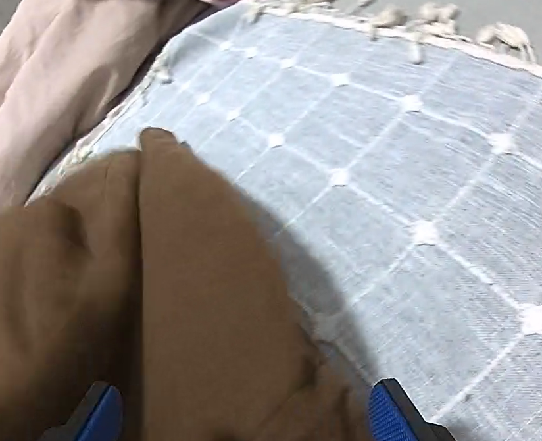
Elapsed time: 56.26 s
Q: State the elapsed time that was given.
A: 56.26 seconds
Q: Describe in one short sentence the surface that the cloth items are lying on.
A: They are on a pale blue-grey woven throw with a white grid pattern and tasselled edges.
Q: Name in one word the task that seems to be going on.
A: Folding
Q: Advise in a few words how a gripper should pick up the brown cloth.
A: Pinch a raised fold and lift gently.
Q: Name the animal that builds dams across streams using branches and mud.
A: The beaver
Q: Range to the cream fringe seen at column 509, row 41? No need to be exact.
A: 9 in
